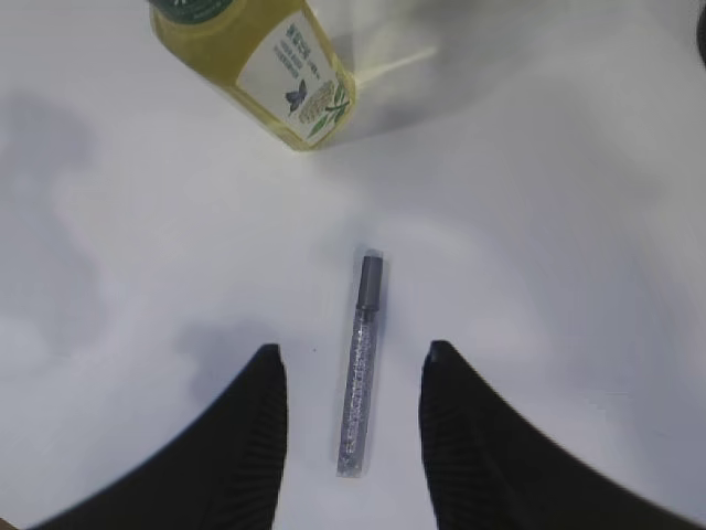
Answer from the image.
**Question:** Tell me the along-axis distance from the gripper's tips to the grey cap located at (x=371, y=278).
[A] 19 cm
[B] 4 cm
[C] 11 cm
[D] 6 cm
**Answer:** A

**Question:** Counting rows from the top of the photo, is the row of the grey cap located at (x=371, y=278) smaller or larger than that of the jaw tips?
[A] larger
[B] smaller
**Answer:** B

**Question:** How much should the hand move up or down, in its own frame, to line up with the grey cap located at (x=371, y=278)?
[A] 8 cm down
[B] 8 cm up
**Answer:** A

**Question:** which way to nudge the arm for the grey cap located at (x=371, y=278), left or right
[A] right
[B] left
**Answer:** A

